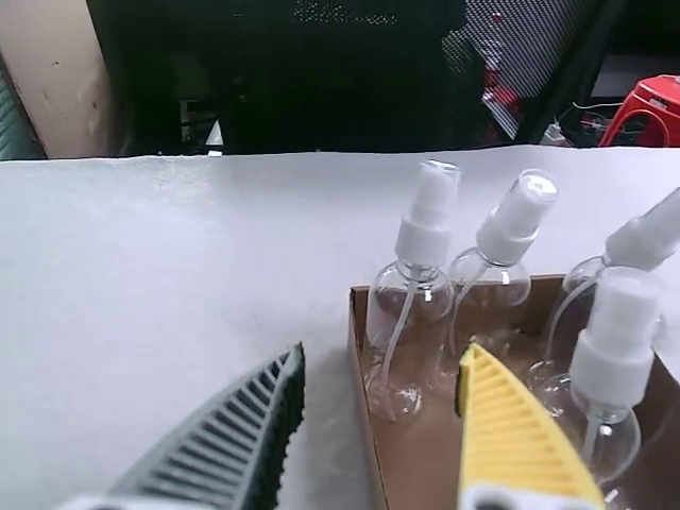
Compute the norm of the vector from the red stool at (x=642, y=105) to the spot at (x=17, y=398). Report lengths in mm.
1825 mm

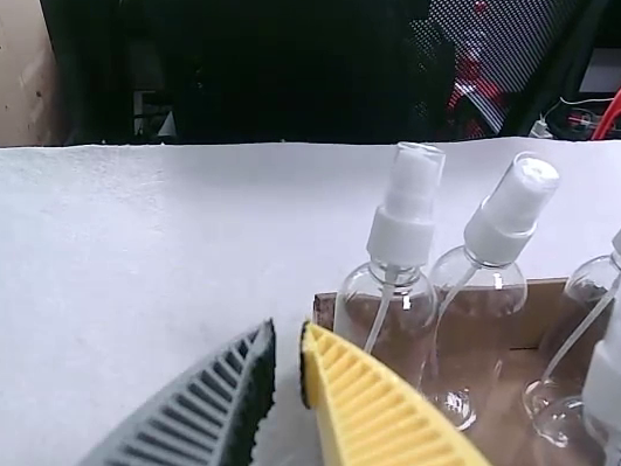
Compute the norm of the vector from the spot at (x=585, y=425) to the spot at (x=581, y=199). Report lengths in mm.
350 mm

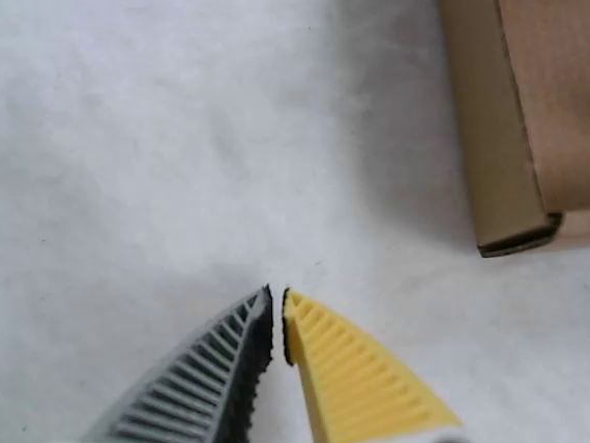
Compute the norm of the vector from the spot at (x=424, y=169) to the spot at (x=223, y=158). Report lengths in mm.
70 mm

